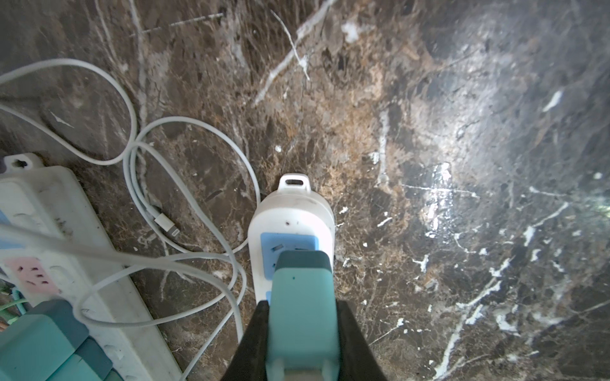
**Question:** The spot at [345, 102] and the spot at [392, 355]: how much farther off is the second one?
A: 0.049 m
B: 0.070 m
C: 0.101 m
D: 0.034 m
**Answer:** B

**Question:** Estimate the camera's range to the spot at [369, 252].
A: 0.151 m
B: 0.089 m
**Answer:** A

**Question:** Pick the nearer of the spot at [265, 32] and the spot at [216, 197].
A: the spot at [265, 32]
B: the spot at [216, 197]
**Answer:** A

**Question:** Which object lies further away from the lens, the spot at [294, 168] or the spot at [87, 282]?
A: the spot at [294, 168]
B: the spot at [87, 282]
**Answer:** B

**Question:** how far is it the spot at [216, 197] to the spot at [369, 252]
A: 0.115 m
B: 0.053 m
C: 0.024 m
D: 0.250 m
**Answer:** A

